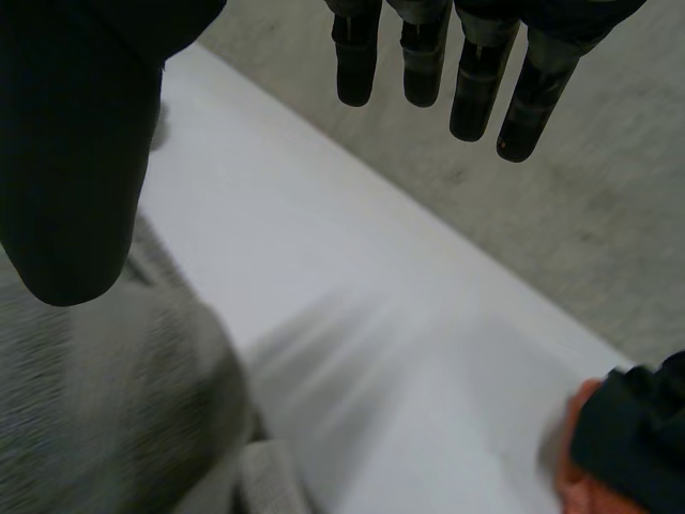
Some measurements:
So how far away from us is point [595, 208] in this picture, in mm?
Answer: 580 mm
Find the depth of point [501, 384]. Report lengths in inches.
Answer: 15.1 in
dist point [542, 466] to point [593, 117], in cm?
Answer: 45.3 cm
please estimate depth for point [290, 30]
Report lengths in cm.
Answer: 72.9 cm
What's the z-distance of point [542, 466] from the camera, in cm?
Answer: 32.2 cm
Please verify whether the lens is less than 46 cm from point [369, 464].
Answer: Yes
